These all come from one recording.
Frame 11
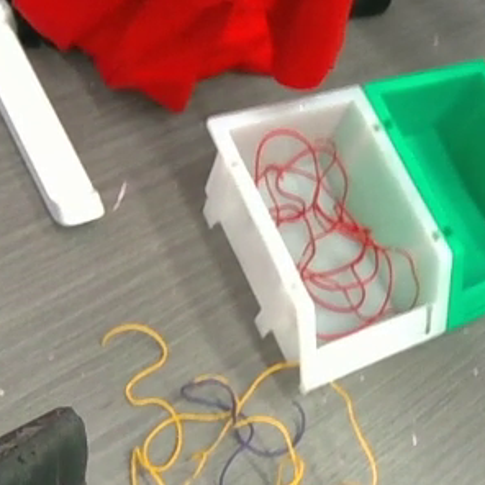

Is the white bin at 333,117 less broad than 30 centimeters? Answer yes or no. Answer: Yes.
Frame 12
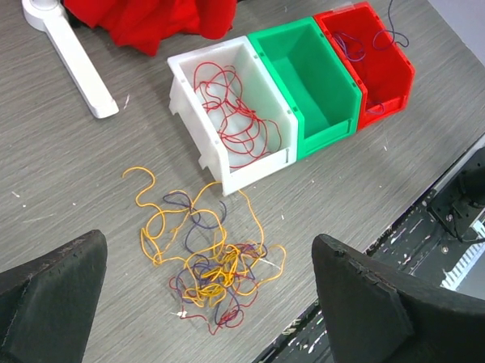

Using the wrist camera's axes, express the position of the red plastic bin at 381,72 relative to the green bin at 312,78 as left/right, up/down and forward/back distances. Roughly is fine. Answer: Right 12 centimeters; up 2 centimeters; forward 3 centimeters.
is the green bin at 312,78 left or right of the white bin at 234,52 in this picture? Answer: Right.
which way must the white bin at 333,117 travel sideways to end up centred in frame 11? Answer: Left.
